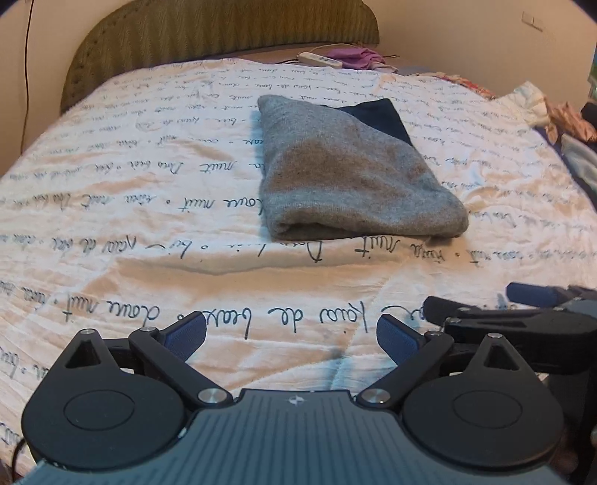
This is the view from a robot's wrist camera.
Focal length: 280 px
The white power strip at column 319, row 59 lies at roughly 85.5 centimetres from the camera.
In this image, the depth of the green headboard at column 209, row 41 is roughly 86.4 centimetres.
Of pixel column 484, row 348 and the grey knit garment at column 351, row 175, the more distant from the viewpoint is the grey knit garment at column 351, row 175.
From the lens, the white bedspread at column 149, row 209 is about 24.6 centimetres away.
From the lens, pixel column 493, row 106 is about 55.2 centimetres away.
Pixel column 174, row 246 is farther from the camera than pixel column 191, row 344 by 8.5 centimetres.
